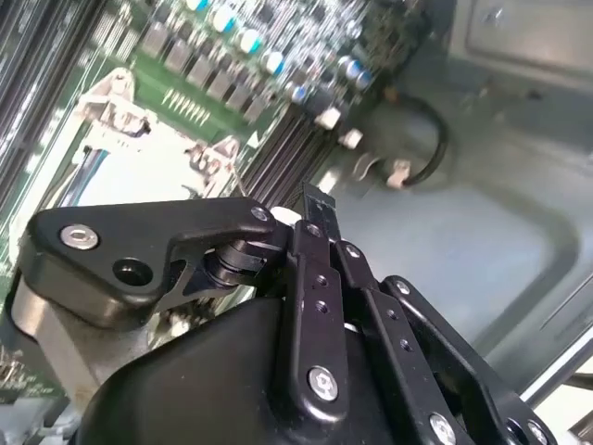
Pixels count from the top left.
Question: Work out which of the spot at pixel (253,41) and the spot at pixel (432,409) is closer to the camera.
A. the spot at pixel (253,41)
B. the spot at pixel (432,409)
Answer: B.

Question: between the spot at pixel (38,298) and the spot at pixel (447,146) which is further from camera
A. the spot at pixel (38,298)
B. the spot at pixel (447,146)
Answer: B.

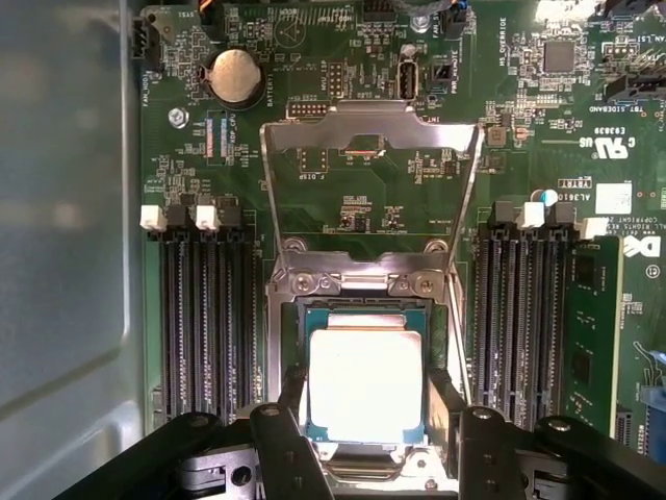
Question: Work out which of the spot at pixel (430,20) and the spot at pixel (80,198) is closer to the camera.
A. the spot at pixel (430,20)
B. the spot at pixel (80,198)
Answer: B.

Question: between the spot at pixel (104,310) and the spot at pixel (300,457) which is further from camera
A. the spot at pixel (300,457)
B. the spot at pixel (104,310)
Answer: B.

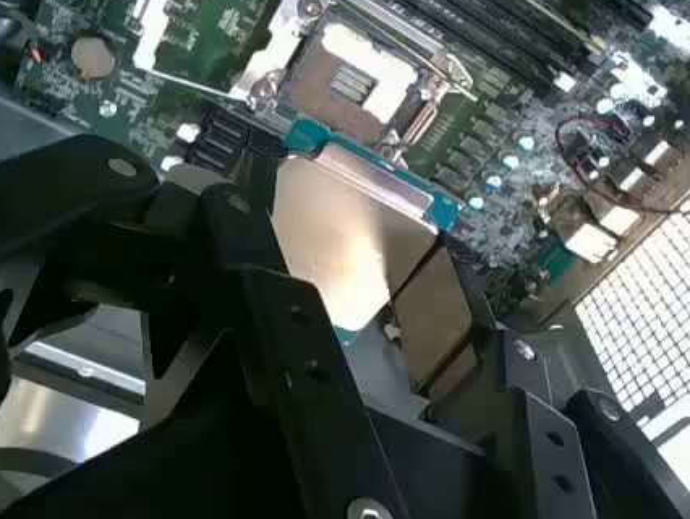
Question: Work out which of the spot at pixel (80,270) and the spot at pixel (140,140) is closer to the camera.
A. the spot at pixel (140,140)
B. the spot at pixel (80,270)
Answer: B.

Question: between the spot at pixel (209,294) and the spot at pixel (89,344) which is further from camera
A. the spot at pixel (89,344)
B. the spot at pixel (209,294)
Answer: A.

